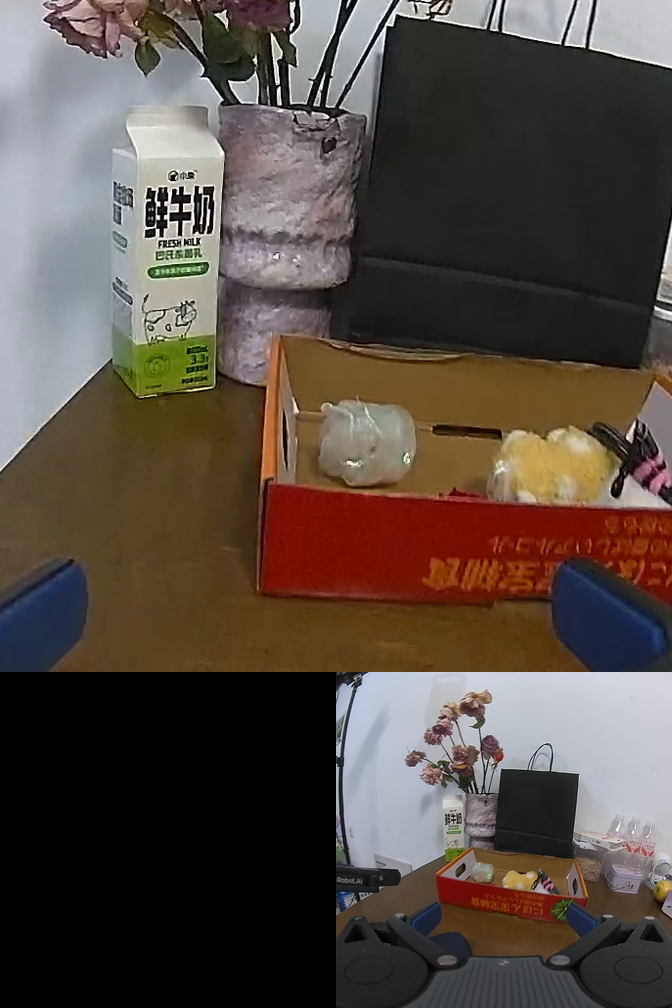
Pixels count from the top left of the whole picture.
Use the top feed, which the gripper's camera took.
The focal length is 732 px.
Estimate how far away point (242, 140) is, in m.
0.550
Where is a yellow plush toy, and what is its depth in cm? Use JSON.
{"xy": [555, 466], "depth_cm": 42.4}
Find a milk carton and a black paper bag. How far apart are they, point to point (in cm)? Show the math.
Milk carton: at (168, 252), depth ≈ 55.0 cm
Black paper bag: at (520, 192), depth ≈ 55.1 cm
Gap across the image ≈ 28.0 cm
Depth gap = 55.1 - 55.0 = 0.1 cm
Distance = sqrt(gap across the image^2 + depth gap^2) = sqrt(28.0^2 + 0.1^2) = 28.0 cm
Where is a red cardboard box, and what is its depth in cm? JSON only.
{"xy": [520, 545], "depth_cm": 36.2}
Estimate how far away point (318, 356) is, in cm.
55.7
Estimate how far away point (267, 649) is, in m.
0.337
